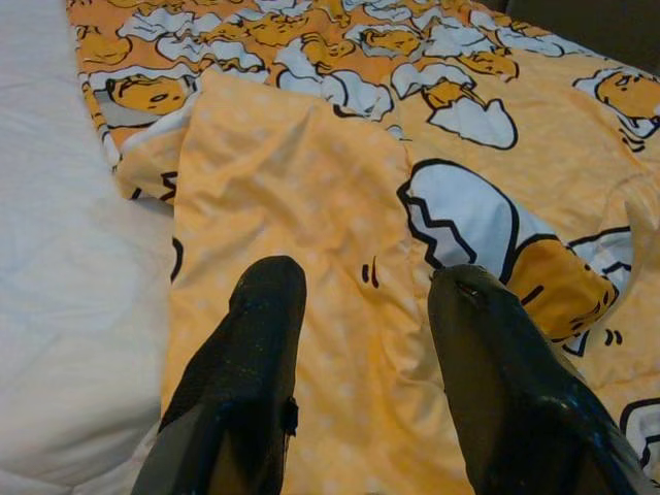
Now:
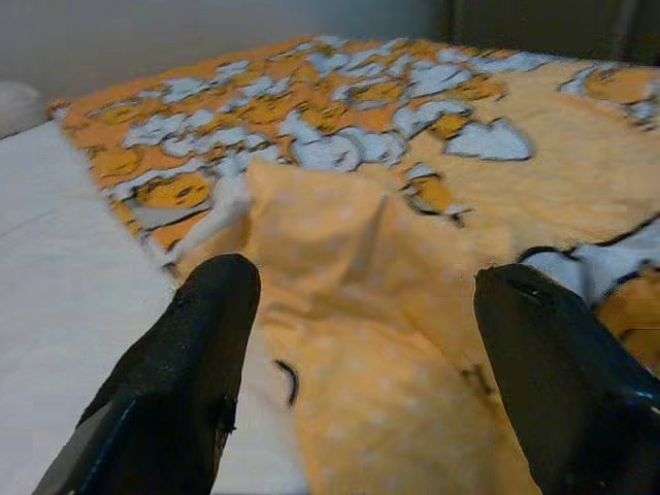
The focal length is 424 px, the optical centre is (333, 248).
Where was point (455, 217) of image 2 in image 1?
hidden
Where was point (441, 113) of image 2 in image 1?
[444, 80]
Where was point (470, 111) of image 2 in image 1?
[474, 85]
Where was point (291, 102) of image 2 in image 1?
[301, 29]
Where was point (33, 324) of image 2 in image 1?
out of view
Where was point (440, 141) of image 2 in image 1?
[429, 109]
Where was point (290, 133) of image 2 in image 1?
[284, 62]
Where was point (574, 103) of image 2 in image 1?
[580, 103]
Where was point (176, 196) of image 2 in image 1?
[150, 100]
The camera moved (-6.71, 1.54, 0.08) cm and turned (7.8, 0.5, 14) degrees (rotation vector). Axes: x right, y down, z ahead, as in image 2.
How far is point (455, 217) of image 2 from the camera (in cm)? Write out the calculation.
In image 1: hidden, so can't triangulate
Depth by eye ≈ 39.5 cm
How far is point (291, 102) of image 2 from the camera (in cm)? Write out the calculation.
In image 1: (301, 29)
Lens distortion: small
Without the rotation = (301, 29) rotated by (-7.8, -0.5, -14) degrees = (257, 111)
Disparity in x = 257 − 291 = -34 px
Pixels from centre = 257 − 333 = -76 px
Depth = (focal length × move right − pixels from centre × move ahead) ÷ disparity = (424 × (-6.71) − (-76) × 0.08) ÷ (-34) = (-2845.04 − (-6.08)) ÷ (-34) = -2838.96 ÷ (-34) = 83.5 cm
